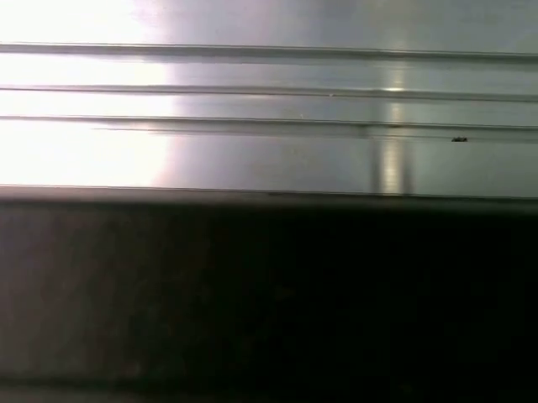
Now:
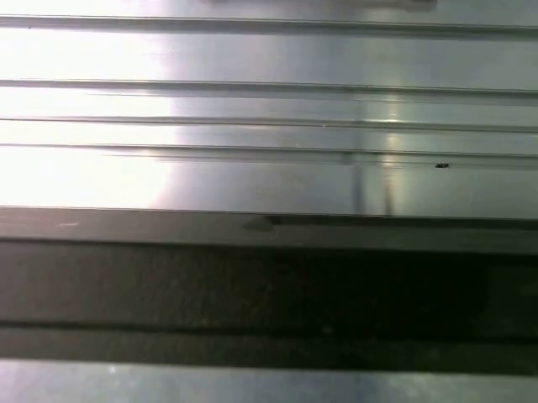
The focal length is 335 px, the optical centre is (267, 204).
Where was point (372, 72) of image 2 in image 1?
[381, 35]
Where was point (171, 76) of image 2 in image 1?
[165, 40]
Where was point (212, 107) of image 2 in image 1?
[209, 74]
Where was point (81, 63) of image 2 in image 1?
[67, 25]
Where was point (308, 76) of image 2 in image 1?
[312, 39]
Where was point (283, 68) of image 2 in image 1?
[285, 30]
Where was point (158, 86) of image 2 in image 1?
[151, 51]
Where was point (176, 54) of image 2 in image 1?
[170, 15]
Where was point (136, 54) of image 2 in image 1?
[127, 15]
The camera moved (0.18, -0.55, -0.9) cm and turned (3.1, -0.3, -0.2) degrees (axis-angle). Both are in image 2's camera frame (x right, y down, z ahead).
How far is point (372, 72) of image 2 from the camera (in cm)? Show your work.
Same point in image 1: (381, 35)
Lens distortion: small
With the camera's turn undone = (381, 35) rotated by (-3.1, 0.3, 0.2) degrees = (381, 57)
Shift in y = 57 - 72 = -15 px
Pixels from centre = 57 - 204 = -147 px
Depth = (focal length * move down - pixels from centre * move ahead) / shift = (335 * (-0.55) - (-147) * (-0.9)) / (-15) = (-184.25 - 132.3) / (-15) = -316.55 / (-15) = 21.1 cm
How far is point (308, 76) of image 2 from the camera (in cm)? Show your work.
Same point in image 1: (312, 39)
Lens distortion: small
With the camera's turn undone = (312, 39) rotated by (-3.1, 0.3, 0.2) degrees = (313, 61)
Shift in y = 61 - 76 = -15 px
Pixels from centre = 61 - 204 = -143 px
Depth = (focal length * move down - pixels from centre * move ahead) / shift = (335 * (-0.55) - (-143) * (-0.9)) / (-15) = (-184.25 - 128.7) / (-15) = -312.95 / (-15) = 20.9 cm
